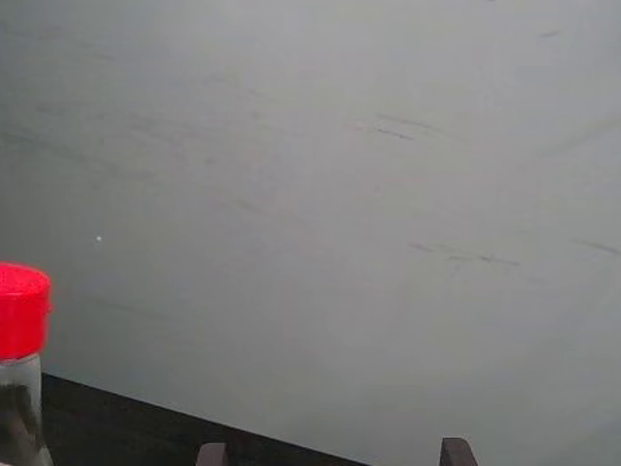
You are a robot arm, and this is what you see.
Comparing how far the surface at [524, 29] and the surface at [118, 320] are from the camera, the nearer is the surface at [524, 29].
The surface at [93, 161] appears at a camera distance of 70 cm.
The estimated depth of the surface at [180, 81] from the camera is 68 cm.
Judging by eye, the surface at [454, 62] is 65 cm from the camera.
